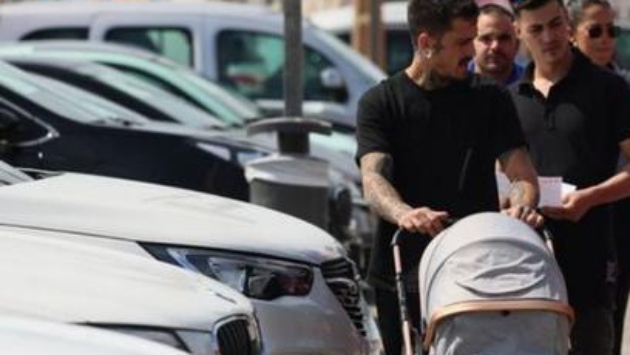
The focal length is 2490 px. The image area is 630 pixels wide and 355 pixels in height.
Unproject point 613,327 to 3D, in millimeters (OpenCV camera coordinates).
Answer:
(1068, 538, 8863)

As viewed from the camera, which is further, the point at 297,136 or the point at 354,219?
the point at 354,219

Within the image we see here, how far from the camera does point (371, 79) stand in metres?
19.8

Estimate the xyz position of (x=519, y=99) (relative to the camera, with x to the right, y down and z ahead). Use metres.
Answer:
(0.72, -0.27, 8.71)

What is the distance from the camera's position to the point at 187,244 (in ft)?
27.7

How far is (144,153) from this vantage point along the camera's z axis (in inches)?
479

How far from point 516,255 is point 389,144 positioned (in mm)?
1058

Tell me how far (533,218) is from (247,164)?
4.81 m

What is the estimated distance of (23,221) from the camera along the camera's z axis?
8425 mm

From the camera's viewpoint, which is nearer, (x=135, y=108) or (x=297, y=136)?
(x=297, y=136)

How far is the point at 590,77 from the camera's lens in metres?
8.67

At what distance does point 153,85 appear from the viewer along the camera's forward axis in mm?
16366

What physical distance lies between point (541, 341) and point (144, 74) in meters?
10.7

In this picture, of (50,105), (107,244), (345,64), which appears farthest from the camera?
(345,64)

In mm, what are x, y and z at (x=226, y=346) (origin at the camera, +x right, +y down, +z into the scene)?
(-245, 467, 6875)

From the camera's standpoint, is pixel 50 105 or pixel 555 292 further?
pixel 50 105

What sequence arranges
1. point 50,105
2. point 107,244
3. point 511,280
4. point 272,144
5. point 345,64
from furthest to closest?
point 345,64 → point 272,144 → point 50,105 → point 107,244 → point 511,280

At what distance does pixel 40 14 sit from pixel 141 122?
7173mm

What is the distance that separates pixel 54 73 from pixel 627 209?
700cm

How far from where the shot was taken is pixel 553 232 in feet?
28.0

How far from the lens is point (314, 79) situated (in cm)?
2028

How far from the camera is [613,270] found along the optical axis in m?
8.64

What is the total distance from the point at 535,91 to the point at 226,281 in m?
1.28
